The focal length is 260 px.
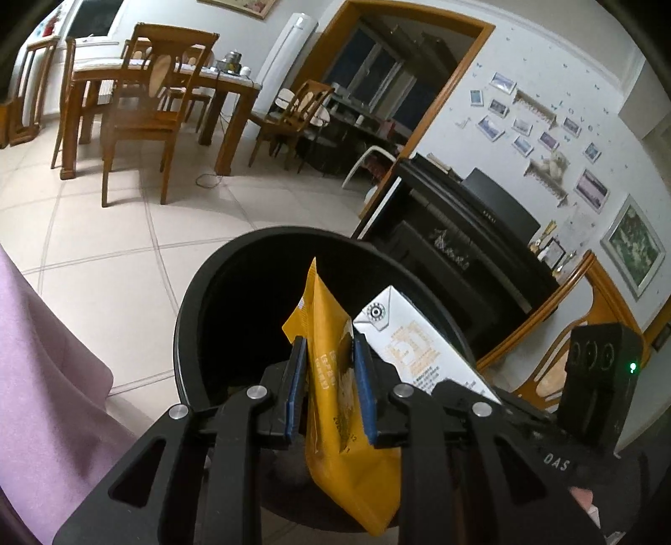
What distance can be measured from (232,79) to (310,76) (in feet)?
7.567

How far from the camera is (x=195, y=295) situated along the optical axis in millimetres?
151

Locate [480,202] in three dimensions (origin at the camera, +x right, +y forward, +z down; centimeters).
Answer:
(93.3, 137.4, -48.5)

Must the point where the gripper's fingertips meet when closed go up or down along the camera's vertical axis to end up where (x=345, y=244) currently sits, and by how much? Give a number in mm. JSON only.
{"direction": "up", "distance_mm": 77}

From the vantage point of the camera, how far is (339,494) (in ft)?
0.235

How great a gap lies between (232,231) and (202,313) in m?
1.460

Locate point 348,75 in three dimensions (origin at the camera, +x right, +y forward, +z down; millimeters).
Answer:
(310, 3418, -3507)

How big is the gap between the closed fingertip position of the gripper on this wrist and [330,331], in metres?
0.030

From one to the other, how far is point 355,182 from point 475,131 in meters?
2.056

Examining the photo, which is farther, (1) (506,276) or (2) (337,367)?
(1) (506,276)

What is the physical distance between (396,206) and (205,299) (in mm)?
2054

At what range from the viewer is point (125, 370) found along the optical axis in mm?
646

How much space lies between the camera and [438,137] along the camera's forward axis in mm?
1909

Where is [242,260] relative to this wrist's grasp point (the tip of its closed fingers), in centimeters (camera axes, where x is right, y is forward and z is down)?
(-7.4, 7.8, -5.2)

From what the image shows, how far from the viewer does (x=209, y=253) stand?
1.250m

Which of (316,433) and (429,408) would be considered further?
(316,433)

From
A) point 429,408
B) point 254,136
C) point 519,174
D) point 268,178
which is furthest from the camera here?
point 254,136

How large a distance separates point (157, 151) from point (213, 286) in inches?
93.99

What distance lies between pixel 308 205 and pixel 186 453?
2.306 m

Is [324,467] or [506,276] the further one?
[506,276]

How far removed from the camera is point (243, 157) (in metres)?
2.374

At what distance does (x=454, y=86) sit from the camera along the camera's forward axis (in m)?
1.657

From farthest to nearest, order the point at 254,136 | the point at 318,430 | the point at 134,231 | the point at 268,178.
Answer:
the point at 254,136, the point at 268,178, the point at 134,231, the point at 318,430

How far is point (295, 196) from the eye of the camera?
2.261 m

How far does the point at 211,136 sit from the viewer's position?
7.213 ft

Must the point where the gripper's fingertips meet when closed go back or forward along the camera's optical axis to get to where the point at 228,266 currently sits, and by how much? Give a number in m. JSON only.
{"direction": "forward", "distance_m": 0.061}

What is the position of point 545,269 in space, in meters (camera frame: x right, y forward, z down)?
(1.190, 1.070, -0.060)
